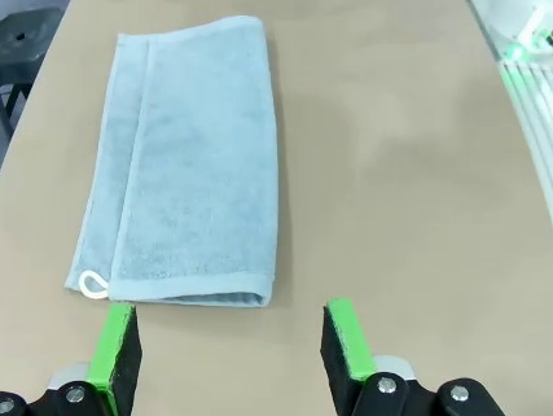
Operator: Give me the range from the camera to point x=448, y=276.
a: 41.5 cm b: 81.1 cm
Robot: a
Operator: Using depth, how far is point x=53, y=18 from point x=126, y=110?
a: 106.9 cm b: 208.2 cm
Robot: a
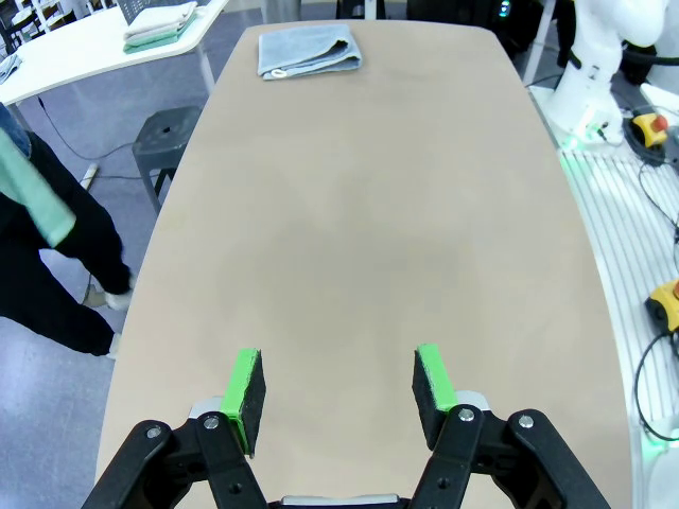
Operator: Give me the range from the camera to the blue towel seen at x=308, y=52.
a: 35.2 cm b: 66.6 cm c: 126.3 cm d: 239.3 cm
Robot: b
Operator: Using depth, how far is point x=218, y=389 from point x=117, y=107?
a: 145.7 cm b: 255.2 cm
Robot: b
